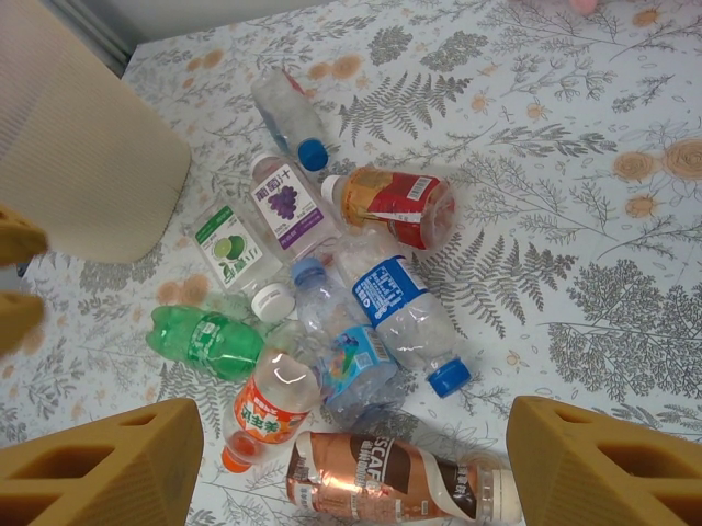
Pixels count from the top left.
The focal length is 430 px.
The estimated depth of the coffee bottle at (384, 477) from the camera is thirty centimetres.
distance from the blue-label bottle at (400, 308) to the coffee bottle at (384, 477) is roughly twelve centimetres
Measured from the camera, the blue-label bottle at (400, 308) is thirty-four centimetres away.
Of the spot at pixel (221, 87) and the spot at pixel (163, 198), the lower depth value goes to the spot at pixel (163, 198).
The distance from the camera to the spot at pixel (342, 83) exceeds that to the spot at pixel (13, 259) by twenty-eight centimetres.
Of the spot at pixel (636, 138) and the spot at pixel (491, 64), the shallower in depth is the spot at pixel (636, 138).
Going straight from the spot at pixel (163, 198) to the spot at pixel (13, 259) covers thirty-one centimetres.
